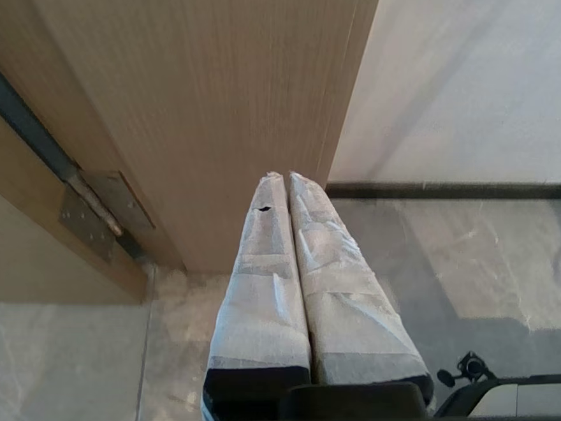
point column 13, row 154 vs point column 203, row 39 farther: Point column 13, row 154
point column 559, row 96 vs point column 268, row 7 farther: Point column 559, row 96
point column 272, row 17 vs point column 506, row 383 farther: Point column 506, row 383
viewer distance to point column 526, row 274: 753 millimeters
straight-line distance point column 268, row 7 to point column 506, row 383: 420 millimeters
